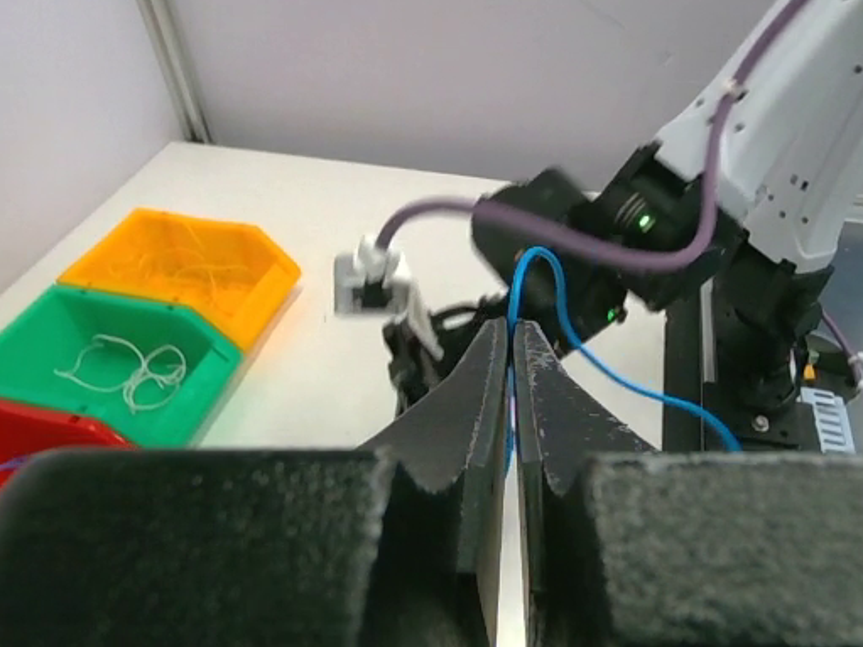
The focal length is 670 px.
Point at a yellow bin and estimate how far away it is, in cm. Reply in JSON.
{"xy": [222, 269], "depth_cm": 70.5}
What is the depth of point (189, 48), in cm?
89.1
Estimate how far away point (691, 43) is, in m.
0.772
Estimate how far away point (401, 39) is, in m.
0.833
